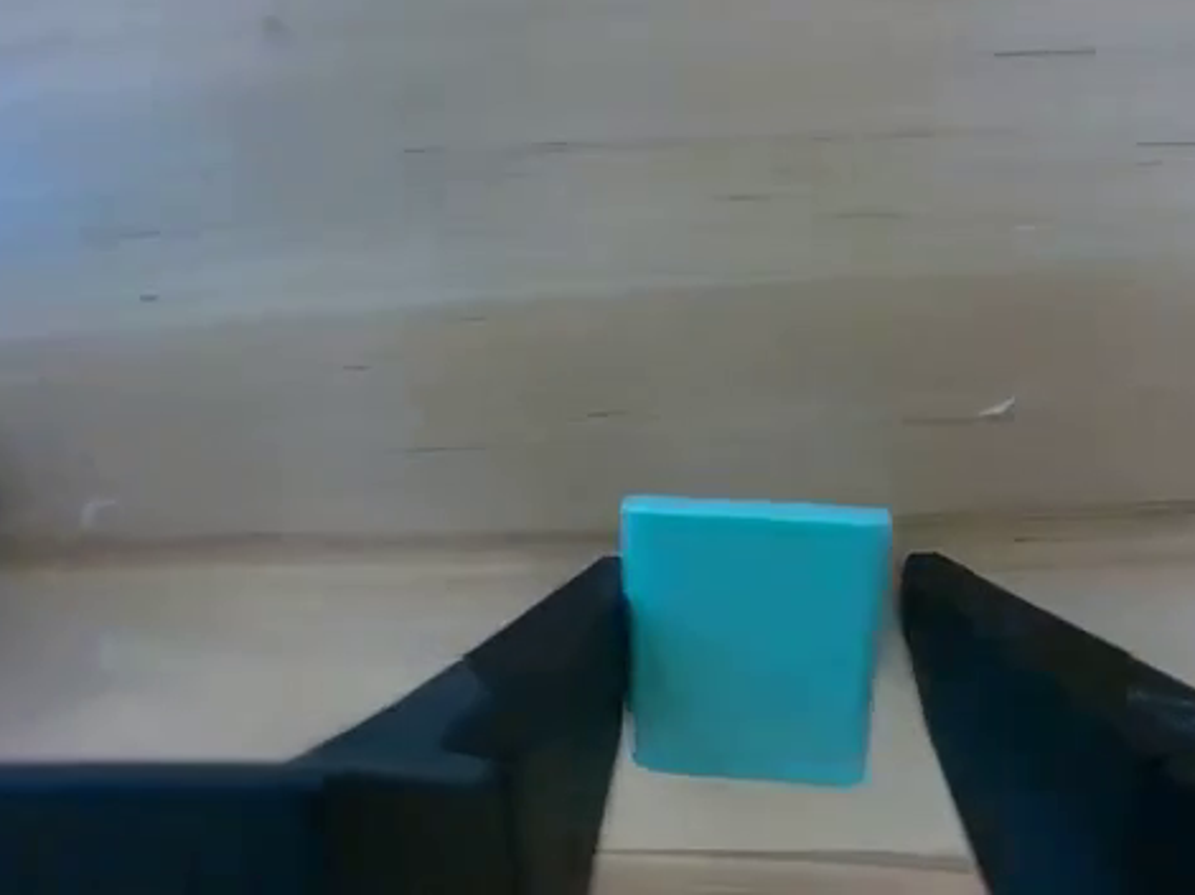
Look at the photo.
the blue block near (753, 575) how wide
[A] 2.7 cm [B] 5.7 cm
A
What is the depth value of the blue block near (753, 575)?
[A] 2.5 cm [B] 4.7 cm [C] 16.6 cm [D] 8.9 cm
D
